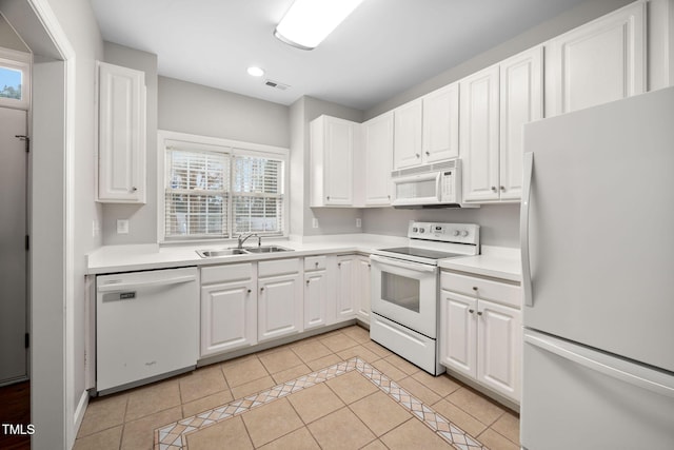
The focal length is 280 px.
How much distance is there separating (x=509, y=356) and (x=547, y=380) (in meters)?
0.52

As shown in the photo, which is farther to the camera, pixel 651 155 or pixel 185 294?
pixel 185 294

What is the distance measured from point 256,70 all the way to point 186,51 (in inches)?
23.7

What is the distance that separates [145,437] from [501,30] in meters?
3.64

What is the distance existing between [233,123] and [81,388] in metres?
2.68

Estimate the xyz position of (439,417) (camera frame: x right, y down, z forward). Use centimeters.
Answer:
(64, 121, 176)

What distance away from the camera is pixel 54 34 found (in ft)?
4.21

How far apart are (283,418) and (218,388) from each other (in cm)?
62

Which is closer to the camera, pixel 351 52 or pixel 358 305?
pixel 351 52

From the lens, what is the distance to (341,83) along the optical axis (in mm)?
3088

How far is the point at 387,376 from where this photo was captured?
7.24ft

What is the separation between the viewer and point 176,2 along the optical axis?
1.91 metres

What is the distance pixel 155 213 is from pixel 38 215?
1.21 m

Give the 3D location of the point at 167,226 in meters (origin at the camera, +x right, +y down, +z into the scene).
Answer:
(-1.77, 0.01, 2.94)

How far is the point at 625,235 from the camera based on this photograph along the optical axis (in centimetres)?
106

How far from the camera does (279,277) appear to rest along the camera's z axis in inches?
104

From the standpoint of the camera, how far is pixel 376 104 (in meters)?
3.69

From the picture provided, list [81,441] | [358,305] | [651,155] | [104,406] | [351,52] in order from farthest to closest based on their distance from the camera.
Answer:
1. [358,305]
2. [351,52]
3. [104,406]
4. [81,441]
5. [651,155]

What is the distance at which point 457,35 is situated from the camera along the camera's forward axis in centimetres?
224

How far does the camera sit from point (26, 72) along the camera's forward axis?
2.02 metres

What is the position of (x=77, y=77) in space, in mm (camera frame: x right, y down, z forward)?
(-1526, -867, 1654)

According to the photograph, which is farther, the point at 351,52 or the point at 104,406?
the point at 351,52

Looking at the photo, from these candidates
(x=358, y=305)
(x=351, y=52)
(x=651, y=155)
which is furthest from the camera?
(x=358, y=305)
